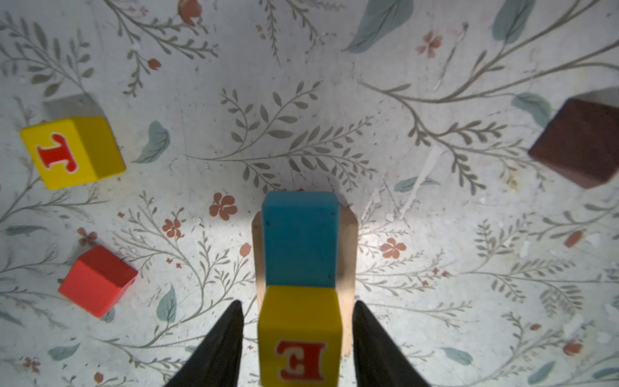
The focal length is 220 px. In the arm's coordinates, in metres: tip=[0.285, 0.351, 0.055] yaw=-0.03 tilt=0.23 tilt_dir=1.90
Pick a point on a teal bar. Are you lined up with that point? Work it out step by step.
Teal bar: at (300, 238)
Spot straight below the gripper: (296, 312)
Offset right in the image ≈ 0.002 m
Offset up in the image ≈ 0.034 m
Image right, in the arm's axes = (cos(yaw), sin(yaw)) = (cos(-0.03), sin(-0.03)) = (1.000, -0.030)
Image up, in the arm's axes = (-sin(yaw), cos(yaw)) = (0.030, 1.000)
Move = offset right * image right + offset up * image up = 0.002 * (1.000, -0.030) + 0.034 * (0.030, 1.000) = (0.003, 0.034) m
New position = tip + move = (0.285, 0.351) + (0.003, 0.034) = (0.288, 0.385) m
Length of the move = sqrt(0.003^2 + 0.034^2) = 0.034 m
Lined up (within 0.02 m)? 0.034 >= 0.02, so no
